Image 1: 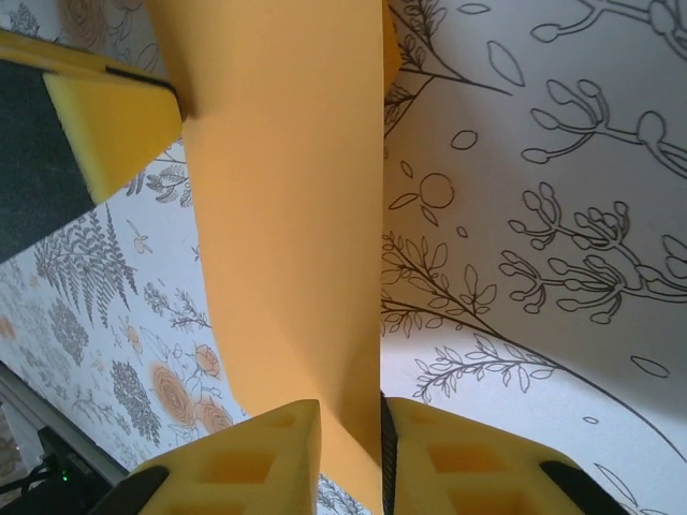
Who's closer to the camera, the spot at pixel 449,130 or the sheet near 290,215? the spot at pixel 449,130
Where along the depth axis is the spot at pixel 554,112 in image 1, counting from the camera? around 8.3 cm
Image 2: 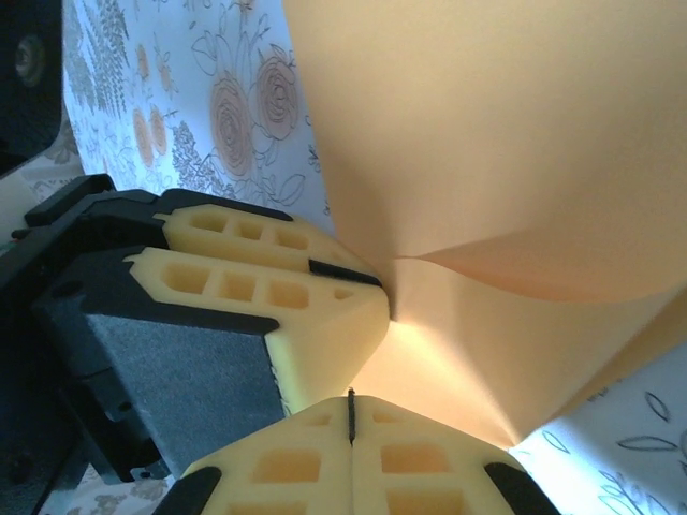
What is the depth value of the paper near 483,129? around 8.3 cm
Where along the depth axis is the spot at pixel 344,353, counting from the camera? around 10.2 cm
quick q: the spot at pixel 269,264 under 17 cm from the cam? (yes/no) yes
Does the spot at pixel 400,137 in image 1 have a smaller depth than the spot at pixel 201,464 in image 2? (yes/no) no
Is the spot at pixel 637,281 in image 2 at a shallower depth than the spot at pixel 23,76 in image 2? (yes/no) yes
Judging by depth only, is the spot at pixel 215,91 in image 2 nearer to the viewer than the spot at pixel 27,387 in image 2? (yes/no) no
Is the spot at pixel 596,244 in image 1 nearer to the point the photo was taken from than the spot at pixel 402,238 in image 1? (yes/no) yes
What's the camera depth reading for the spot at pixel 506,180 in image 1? around 9.2 cm
